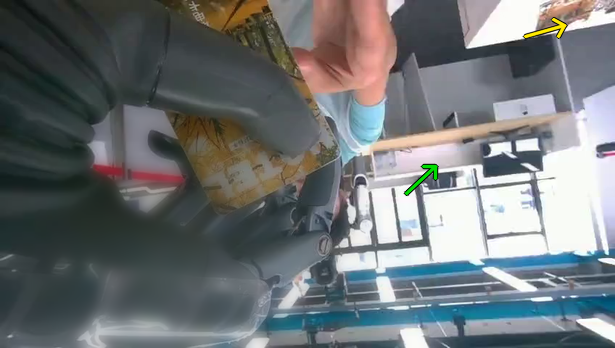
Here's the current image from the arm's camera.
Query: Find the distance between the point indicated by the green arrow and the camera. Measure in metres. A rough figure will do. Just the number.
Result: 2.7
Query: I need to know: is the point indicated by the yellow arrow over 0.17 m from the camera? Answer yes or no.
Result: Yes.
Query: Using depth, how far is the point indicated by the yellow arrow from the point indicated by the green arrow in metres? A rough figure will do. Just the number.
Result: 2.4
